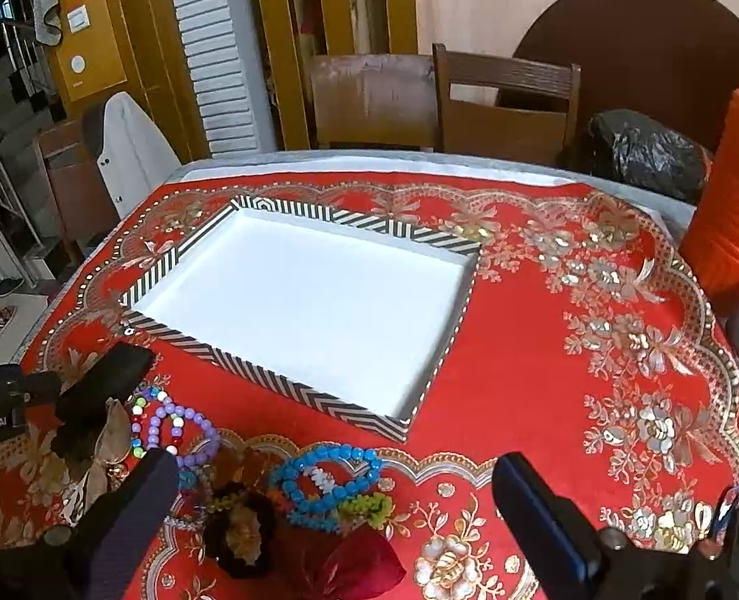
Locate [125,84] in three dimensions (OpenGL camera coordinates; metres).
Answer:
(-0.745, 0.723, -0.930)

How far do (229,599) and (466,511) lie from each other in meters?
0.178

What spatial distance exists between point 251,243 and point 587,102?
37.84 inches

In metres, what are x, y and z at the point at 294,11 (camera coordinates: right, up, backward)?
(-0.192, 0.867, -0.913)

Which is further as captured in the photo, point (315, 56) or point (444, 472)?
point (315, 56)

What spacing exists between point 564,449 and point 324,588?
0.692ft

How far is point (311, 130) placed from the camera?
114.4 centimetres

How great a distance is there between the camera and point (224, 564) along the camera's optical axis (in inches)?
8.20

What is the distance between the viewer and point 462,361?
34.0 cm

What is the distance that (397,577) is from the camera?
0.194m

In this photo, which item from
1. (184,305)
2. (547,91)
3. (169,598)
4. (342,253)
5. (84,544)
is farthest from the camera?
(547,91)

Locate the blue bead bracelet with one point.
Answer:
[323, 481]

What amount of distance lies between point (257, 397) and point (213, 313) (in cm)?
12.3

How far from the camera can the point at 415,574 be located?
0.210 m

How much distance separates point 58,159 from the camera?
0.877 m

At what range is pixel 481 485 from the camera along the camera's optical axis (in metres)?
0.256

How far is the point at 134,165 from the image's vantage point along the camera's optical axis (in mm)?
885

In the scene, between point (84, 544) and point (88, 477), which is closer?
point (84, 544)
